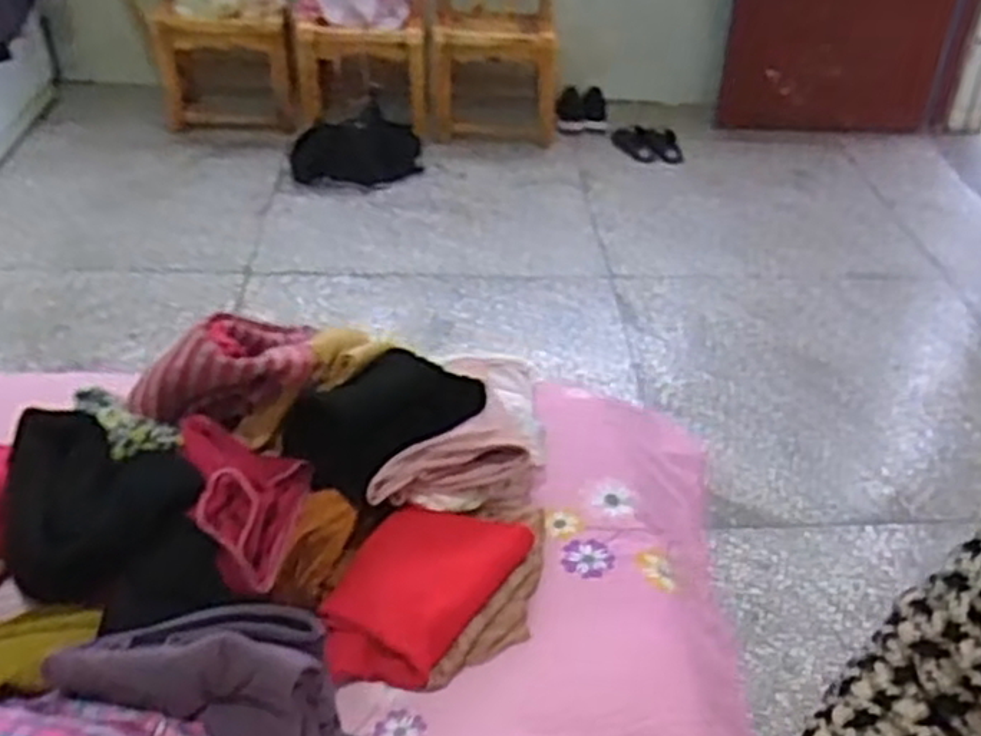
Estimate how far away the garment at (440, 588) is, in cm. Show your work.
Edges: (474, 515), (341, 684)
True size ≈ 22.2 cm
Apparent size = √((474 − 341)² + (684 − 515)²) = 215 px
Focal length ≈ 980 px
Depth = focal length × true size ÷ apparent size = 980 × 22.2 ÷ 215 = 101.2 cm
